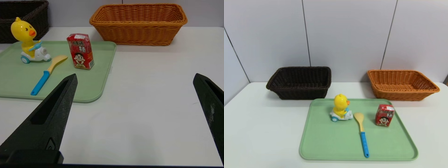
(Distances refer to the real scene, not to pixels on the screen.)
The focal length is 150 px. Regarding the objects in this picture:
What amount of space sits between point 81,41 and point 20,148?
0.334 metres

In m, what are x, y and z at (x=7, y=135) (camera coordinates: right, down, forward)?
(-0.195, 0.097, 0.293)

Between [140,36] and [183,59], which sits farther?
[140,36]

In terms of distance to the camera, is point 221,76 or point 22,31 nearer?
point 221,76

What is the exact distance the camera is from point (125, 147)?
0.251 metres

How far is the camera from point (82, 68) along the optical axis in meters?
0.420

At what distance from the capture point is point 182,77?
36.6 cm

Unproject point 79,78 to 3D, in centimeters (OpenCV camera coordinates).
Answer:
(-8.1, -1.3, 39.6)

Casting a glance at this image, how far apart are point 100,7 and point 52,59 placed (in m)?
0.262

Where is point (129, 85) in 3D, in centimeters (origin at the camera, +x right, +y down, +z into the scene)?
(4.2, 0.4, 36.2)

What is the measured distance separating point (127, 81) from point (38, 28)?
0.425m

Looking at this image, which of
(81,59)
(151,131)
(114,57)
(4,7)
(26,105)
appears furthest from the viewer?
(4,7)

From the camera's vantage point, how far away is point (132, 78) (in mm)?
381

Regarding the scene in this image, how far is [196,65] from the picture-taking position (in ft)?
1.295

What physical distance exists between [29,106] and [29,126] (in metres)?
0.306

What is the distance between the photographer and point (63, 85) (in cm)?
10.3

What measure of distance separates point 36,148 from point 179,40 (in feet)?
1.785

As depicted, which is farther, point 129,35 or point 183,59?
point 129,35

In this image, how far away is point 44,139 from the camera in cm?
7.0

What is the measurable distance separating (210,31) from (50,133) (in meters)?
0.641

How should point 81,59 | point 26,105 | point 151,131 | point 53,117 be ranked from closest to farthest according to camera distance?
point 53,117
point 151,131
point 26,105
point 81,59

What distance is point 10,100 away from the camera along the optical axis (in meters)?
0.363

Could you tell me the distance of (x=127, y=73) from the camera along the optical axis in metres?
0.398
